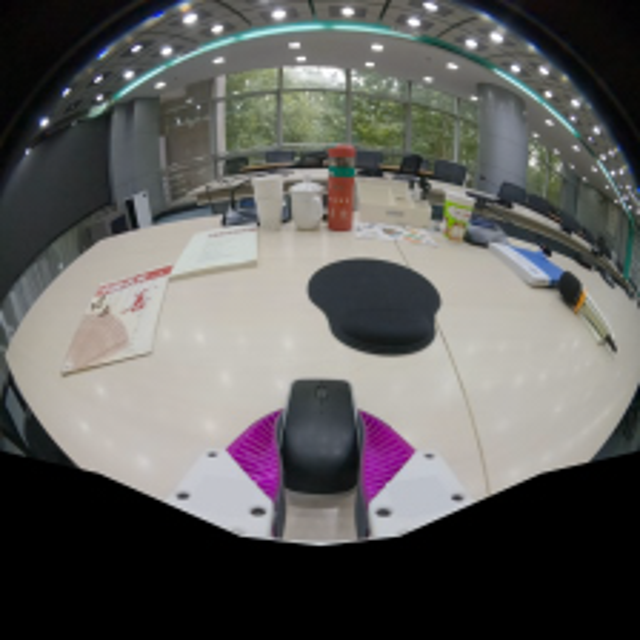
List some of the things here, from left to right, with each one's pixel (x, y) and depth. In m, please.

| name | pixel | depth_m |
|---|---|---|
| white notebook | [215, 250] | 0.498 |
| black office chair | [235, 164] | 3.969 |
| white lidded mug | [267, 192] | 0.533 |
| white paper cup | [270, 210] | 0.567 |
| white lidded mug | [307, 198] | 0.543 |
| black office chair | [312, 158] | 2.546 |
| red bottle | [341, 158] | 0.488 |
| magazine | [364, 230] | 0.613 |
| black mouse pad | [387, 307] | 0.338 |
| black office chair | [410, 167] | 2.499 |
| black office chair | [447, 172] | 2.549 |

